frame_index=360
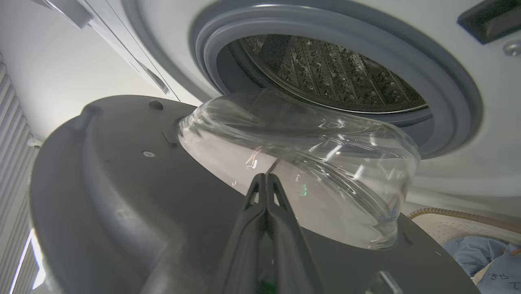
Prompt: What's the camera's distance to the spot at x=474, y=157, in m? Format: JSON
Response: {"answer_m": 0.200}

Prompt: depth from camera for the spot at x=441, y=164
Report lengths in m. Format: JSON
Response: {"answer_m": 0.257}

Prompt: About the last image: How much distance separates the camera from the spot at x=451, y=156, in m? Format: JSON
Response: {"answer_m": 0.223}

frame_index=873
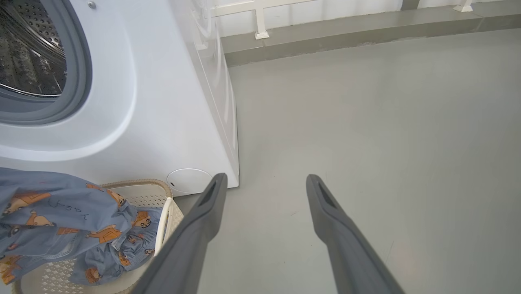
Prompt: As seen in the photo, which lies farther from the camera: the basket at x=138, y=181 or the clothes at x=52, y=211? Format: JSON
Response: {"answer": "basket"}

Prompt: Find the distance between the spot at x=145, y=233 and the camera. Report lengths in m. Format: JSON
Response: {"answer_m": 0.456}

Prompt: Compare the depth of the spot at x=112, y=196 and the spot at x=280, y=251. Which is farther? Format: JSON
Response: {"answer": "spot at x=280, y=251"}

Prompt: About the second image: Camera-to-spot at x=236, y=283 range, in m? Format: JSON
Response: {"answer_m": 0.396}

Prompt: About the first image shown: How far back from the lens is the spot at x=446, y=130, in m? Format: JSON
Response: {"answer_m": 0.172}

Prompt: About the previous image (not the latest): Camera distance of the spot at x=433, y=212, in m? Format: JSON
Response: {"answer_m": 0.387}

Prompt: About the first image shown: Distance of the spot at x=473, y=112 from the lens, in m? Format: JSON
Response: {"answer_m": 0.135}

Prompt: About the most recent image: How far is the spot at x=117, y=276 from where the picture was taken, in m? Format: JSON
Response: {"answer_m": 0.404}

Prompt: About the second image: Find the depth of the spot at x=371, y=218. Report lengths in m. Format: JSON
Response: {"answer_m": 0.439}

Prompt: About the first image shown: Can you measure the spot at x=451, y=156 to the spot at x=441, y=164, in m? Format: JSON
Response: {"answer_m": 0.040}

